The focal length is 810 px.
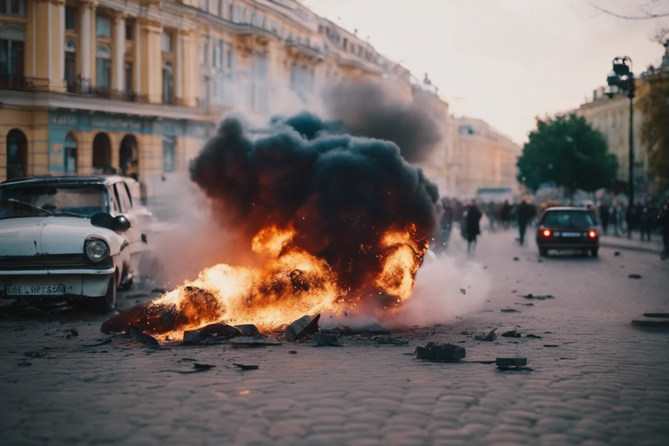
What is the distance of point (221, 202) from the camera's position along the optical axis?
10.9 meters

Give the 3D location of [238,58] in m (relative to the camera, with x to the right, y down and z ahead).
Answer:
(-3.74, -6.41, 31.50)

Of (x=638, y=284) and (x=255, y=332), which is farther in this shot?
(x=638, y=284)

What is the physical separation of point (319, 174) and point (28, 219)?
447 centimetres

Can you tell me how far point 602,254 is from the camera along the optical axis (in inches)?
1171

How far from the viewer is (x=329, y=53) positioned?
28.6 meters

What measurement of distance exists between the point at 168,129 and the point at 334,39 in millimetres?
15616

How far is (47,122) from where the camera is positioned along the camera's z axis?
37656mm

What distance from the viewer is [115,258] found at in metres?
11.7

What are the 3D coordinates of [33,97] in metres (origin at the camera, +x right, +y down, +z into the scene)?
(-13.86, -5.76, 37.09)

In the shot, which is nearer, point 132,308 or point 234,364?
point 234,364

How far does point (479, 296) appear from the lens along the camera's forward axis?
509 inches

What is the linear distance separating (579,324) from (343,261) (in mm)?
3375

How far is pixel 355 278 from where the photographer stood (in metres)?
9.94

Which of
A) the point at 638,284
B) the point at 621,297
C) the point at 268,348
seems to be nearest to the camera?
the point at 268,348

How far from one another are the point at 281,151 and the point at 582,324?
4.63m

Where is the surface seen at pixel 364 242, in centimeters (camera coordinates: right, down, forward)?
(38, 24, 996)

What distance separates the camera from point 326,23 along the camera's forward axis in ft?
106

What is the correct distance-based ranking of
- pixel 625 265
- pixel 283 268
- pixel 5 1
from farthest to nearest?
pixel 5 1, pixel 625 265, pixel 283 268

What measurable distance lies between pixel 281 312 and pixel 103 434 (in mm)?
4852

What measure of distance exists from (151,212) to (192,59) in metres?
33.4

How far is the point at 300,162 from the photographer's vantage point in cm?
1030

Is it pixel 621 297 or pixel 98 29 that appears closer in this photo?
pixel 621 297
